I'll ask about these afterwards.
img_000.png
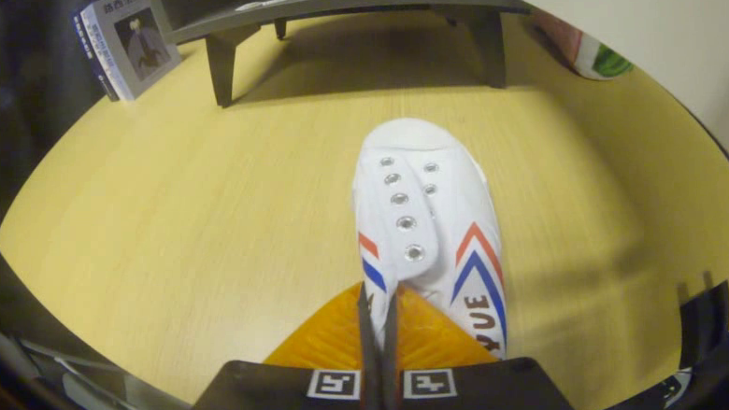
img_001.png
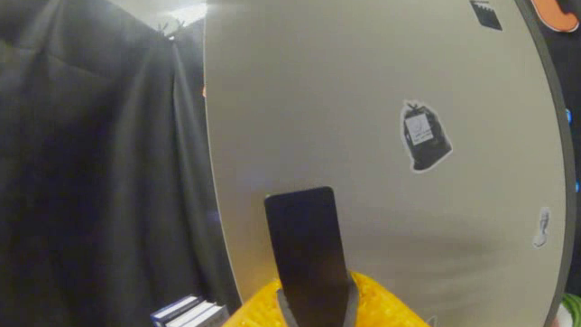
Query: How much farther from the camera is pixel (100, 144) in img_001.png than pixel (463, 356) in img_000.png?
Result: 23.4in.
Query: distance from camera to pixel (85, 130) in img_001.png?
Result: 25.0in.
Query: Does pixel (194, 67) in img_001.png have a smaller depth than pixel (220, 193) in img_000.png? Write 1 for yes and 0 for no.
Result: 0
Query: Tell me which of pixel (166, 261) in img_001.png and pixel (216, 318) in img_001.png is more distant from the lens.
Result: Pixel (166, 261) in img_001.png.
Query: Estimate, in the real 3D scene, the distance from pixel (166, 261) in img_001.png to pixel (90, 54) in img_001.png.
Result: 28.7in.
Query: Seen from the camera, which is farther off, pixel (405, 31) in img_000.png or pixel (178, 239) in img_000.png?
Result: Pixel (405, 31) in img_000.png.
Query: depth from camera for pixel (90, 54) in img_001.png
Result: 24.9in.
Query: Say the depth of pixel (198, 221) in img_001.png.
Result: 37.4in.
